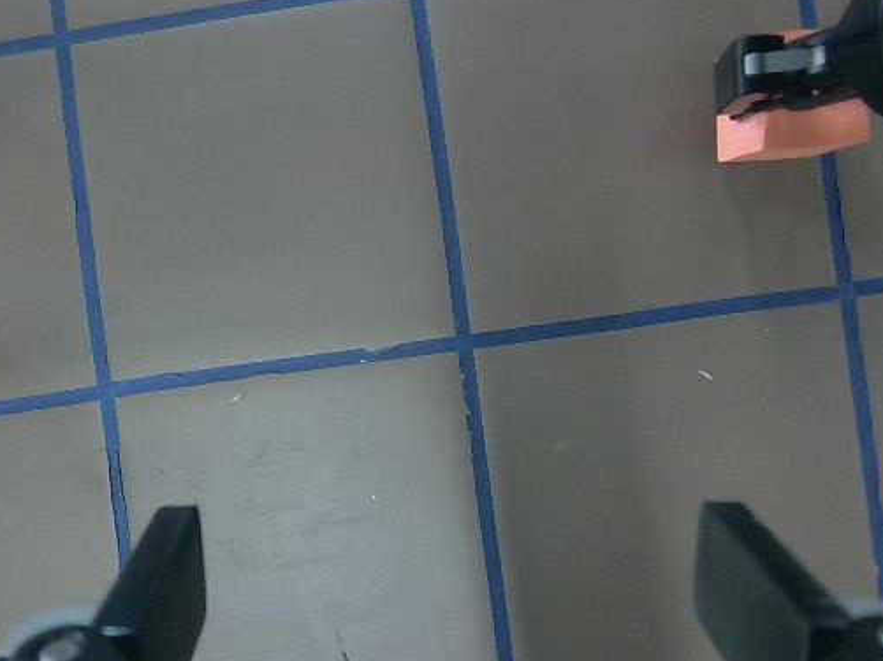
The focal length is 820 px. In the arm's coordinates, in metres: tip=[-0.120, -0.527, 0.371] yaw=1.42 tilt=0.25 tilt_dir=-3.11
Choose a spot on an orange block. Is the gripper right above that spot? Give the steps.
Orange block: pixel (780, 134)
Spot straight below the gripper: (448, 404)
Gap right in the image: about 0.183 m
Gap up in the image: about 0.149 m
Image right, in the arm's axes = (cos(yaw), sin(yaw)) = (cos(1.42), sin(1.42)) = (0.150, 0.989)
Image up, in the arm's axes = (-sin(yaw), cos(yaw)) = (-0.989, 0.150)
Move = gap right * image right + gap up * image up = 0.183 * (0.150, 0.989) + 0.149 * (-0.989, 0.150) = (-0.120, 0.203) m
New position = tip + move = (-0.120, -0.527) + (-0.120, 0.203) = (-0.240, -0.324) m
Length of the move = sqrt((-0.120)^2 + 0.203^2) = 0.236 m
Lined up (within 0.02 m)? 0.236 >= 0.02, so no
